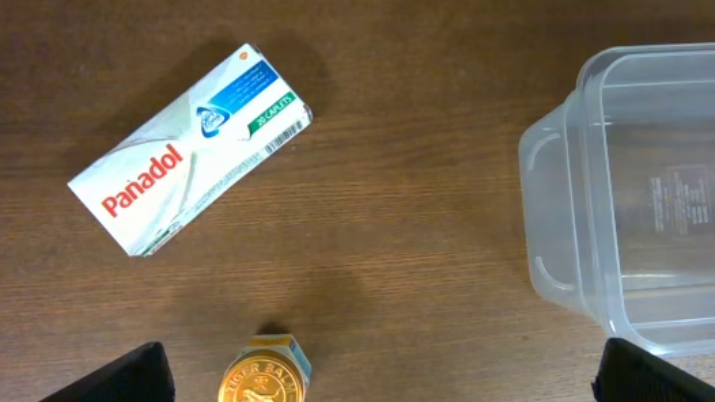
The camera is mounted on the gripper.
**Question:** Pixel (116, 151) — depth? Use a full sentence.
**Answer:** Along the camera's viewing axis, pixel (116, 151) is 23.7 centimeters out.

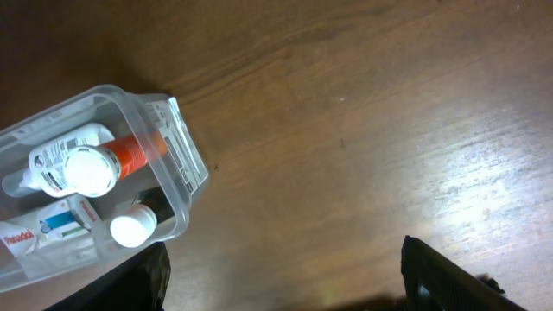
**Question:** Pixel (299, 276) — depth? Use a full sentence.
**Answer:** Along the camera's viewing axis, pixel (299, 276) is 34.7 centimeters out.

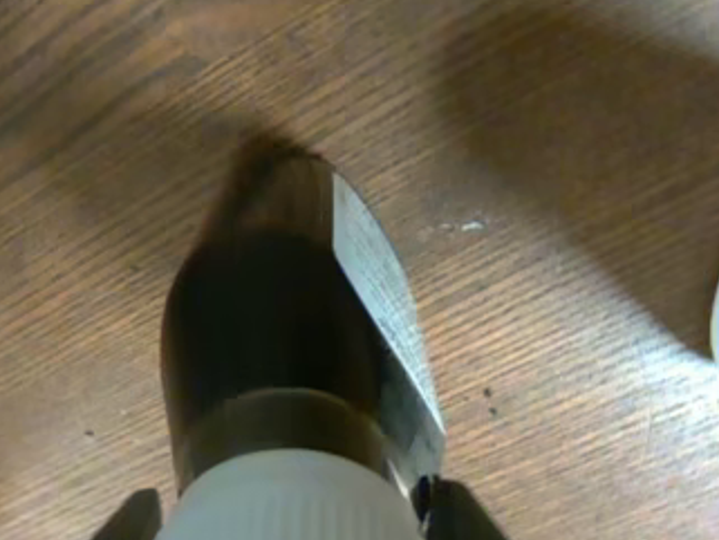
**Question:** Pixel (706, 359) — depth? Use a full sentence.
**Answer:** Along the camera's viewing axis, pixel (706, 359) is 17.8 centimeters out.

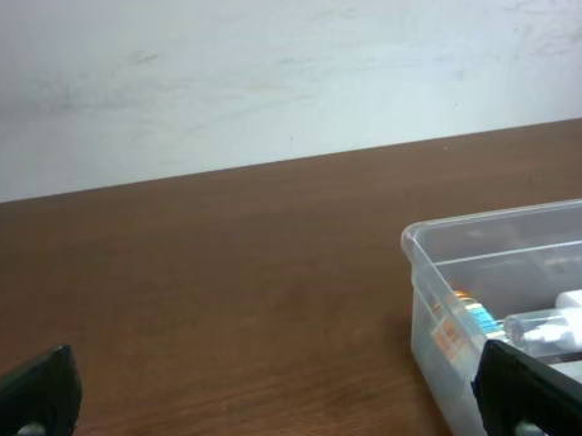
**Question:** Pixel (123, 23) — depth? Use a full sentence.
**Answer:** Along the camera's viewing axis, pixel (123, 23) is 50.5 centimeters out.

